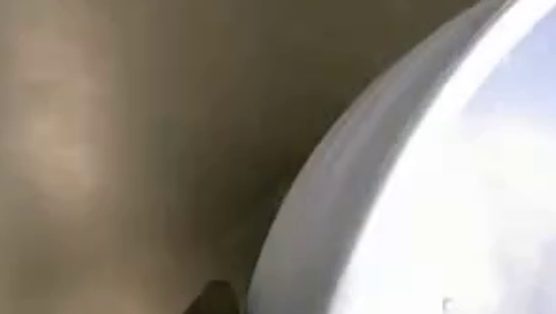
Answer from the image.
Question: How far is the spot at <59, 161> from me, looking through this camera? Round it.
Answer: Around 21 cm.

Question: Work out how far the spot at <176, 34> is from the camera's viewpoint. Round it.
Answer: Around 22 cm.

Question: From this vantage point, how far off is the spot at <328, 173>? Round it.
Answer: Around 9 cm.

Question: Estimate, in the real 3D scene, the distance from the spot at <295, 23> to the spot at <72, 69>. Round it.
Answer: Around 8 cm.

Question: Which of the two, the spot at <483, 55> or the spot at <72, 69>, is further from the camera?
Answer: The spot at <72, 69>.

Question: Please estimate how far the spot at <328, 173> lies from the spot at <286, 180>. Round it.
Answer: Around 13 cm.

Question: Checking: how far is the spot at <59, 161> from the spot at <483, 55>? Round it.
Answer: Around 17 cm.

